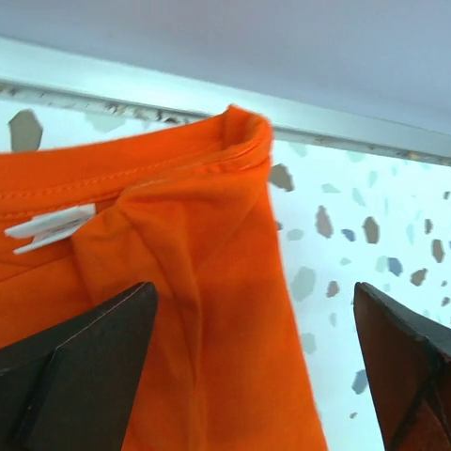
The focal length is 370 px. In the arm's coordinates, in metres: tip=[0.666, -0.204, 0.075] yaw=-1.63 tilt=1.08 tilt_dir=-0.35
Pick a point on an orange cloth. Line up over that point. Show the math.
Orange cloth: pixel (183, 223)
Spot straight below the gripper: (224, 289)
Gap right in the picture ≈ -0.023 m
Gap up in the picture ≈ 0.028 m
Picture right, in the arm's axes = (cos(yaw), sin(yaw)) = (cos(-1.63), sin(-1.63)) = (-0.059, -0.998)
Picture up, in the arm's axes = (-sin(yaw), cos(yaw)) = (0.998, -0.059)
Move = gap right * picture right + gap up * picture up = -0.023 * (-0.059, -0.998) + 0.028 * (0.998, -0.059) = (0.029, 0.021) m
Goal = tip + move = (0.666, -0.204) + (0.029, 0.021) = (0.695, -0.183) m
Length of the move = sqrt(0.029^2 + 0.021^2) = 0.036 m
Already lined up (within 0.02 m)? 0.036 >= 0.02, so no
